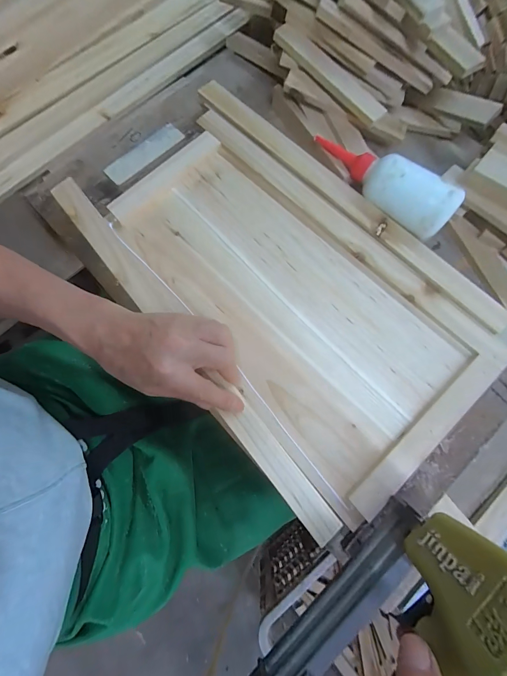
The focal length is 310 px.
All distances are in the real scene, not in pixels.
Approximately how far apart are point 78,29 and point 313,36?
0.300 metres

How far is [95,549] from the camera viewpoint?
31.8 centimetres

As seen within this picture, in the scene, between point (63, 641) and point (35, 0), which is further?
point (35, 0)

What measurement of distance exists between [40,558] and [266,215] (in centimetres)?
37.9

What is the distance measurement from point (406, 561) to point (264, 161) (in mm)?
420

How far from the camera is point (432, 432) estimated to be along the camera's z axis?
0.993ft

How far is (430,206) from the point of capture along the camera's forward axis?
12.57 inches

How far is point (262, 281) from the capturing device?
0.349 m

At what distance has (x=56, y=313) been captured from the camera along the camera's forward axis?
0.866 ft

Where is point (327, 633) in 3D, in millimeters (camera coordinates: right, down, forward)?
(57, 230, 239)

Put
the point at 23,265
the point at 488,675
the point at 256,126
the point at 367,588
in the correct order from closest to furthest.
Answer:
the point at 488,675 < the point at 367,588 < the point at 23,265 < the point at 256,126

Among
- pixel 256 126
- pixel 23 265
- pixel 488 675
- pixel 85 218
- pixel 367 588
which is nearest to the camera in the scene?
pixel 488 675

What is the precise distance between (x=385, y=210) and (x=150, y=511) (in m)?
0.437

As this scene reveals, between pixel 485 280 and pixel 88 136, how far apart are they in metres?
0.529

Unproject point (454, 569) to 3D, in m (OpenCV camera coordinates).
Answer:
(0.115, 0.133, 0.176)

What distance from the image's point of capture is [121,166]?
1.213 ft

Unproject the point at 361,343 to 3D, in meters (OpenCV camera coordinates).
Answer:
(0.118, 0.006, 0.333)

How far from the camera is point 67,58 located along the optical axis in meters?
0.397

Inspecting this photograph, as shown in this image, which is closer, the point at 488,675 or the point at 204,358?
the point at 488,675

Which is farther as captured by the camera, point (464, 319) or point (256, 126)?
point (256, 126)

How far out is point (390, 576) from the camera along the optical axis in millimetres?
237

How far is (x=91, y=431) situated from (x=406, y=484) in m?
0.329

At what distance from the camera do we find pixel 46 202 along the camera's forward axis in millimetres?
378
